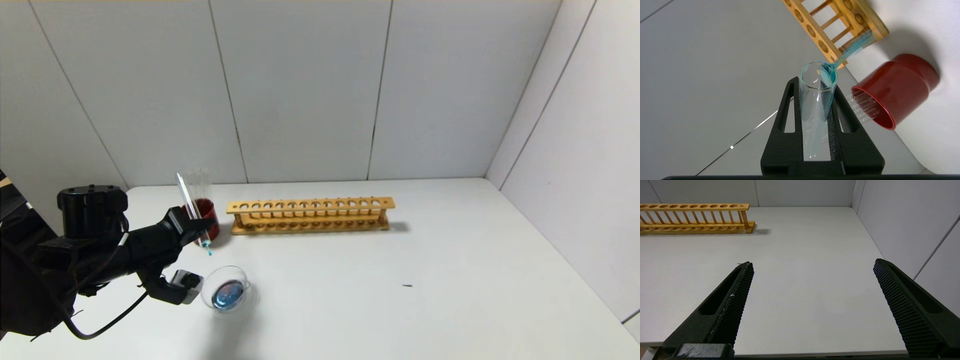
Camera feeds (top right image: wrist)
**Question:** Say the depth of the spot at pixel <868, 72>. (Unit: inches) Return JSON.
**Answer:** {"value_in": 14.3}

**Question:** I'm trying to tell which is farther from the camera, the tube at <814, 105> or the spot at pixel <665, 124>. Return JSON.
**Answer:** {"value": "spot at pixel <665, 124>"}

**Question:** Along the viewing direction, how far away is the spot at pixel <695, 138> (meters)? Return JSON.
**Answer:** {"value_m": 0.432}

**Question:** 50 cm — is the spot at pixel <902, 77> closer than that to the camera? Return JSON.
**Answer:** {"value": true}

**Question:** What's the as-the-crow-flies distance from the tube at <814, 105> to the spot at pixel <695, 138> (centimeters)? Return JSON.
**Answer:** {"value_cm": 45.5}

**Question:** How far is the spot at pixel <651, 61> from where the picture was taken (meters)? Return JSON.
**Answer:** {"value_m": 0.418}

